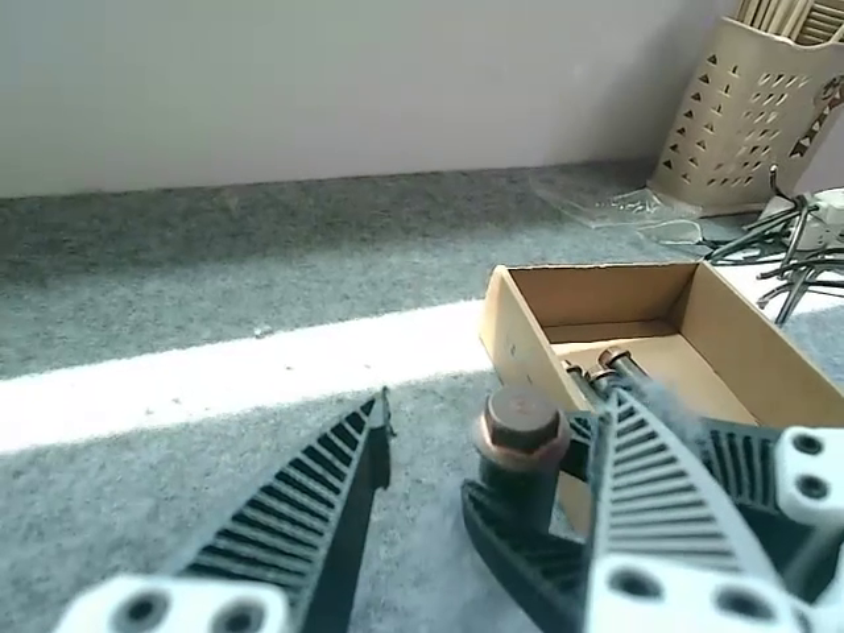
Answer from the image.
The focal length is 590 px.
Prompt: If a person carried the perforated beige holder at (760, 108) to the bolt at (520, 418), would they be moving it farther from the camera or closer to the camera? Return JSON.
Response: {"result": "closer"}

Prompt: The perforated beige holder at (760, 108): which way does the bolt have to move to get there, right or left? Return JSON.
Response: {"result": "right"}

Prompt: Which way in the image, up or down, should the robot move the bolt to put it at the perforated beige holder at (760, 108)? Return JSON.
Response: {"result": "up"}

